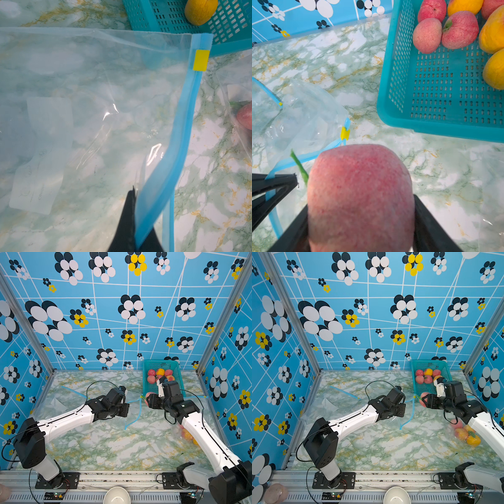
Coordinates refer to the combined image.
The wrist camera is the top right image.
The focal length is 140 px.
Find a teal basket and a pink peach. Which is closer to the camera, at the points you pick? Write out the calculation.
Teal basket: at (432, 130), depth ≈ 19.5 cm
Pink peach: at (360, 191), depth ≈ 6.5 cm
Depths: 6.5 < 19.5
Closer: pink peach
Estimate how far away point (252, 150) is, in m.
0.448
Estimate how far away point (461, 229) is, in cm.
23.4
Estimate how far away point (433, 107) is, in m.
0.302
